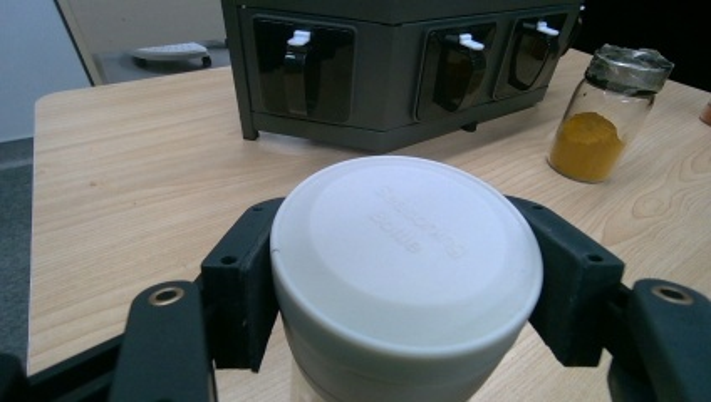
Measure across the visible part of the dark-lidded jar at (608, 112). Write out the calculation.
Actual size ≈ 7.3 cm
Edges: (573, 94), (640, 128)
Size in pixels = √((640 − 573)² + (128 − 94)²) = 75 px
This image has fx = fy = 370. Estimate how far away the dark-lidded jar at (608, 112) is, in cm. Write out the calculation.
Distance from the camera = focal length × actual size ÷ size in pixels = 370 × 7.3 ÷ 75 = 36.0 cm
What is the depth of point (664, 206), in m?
0.36
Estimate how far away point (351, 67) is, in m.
0.34
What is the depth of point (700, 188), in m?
0.39
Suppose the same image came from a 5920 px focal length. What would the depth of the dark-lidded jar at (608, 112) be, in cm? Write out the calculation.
Distance from the camera = focal length × actual size ÷ size in pixels = 5920 × 7.3 ÷ 75 = 576.2 cm
